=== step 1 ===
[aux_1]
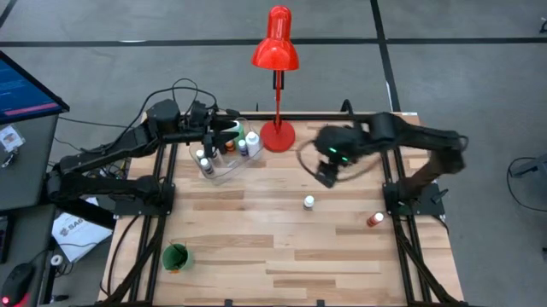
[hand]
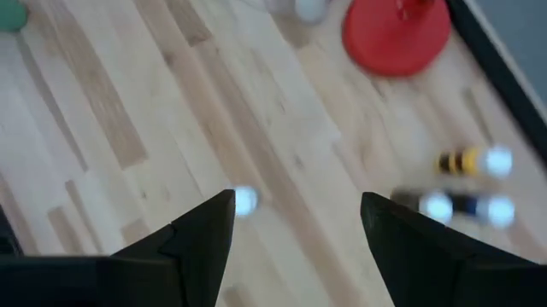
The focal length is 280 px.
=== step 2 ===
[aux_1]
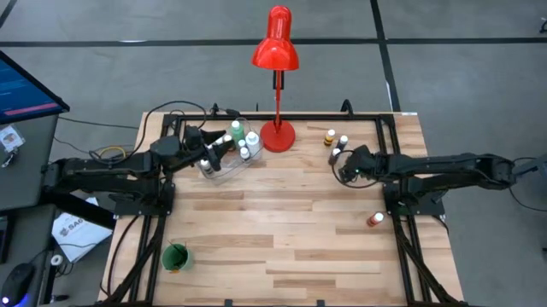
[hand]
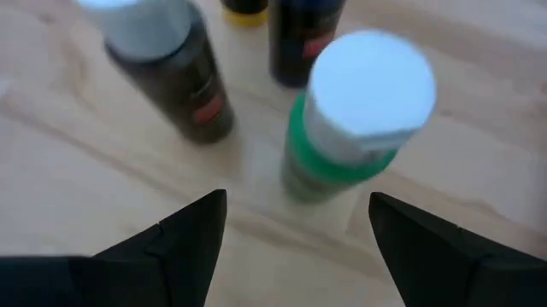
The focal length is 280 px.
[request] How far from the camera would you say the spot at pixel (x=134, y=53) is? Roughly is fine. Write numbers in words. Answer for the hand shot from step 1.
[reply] forty-three centimetres
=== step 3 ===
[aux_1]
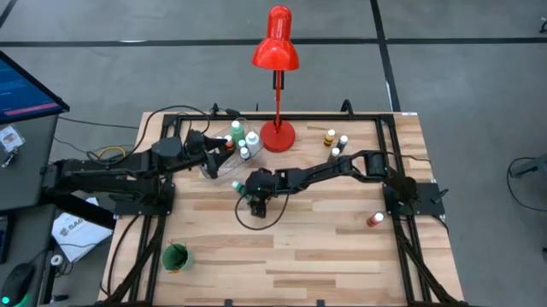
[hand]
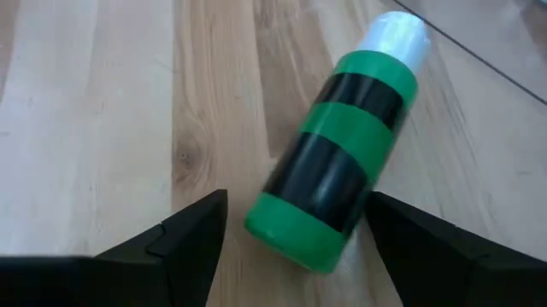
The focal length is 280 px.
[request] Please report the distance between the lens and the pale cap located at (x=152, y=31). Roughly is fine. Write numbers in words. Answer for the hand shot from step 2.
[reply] seven centimetres
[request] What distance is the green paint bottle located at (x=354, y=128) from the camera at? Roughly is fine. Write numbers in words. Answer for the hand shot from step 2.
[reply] six centimetres
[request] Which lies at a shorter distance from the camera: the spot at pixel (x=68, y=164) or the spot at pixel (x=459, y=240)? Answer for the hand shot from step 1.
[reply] the spot at pixel (x=459, y=240)
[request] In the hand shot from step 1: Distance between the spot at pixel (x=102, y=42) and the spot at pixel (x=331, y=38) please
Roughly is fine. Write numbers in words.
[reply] thirty-five centimetres
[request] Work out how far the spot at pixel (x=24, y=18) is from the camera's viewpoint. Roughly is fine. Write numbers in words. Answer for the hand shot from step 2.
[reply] eighteen centimetres
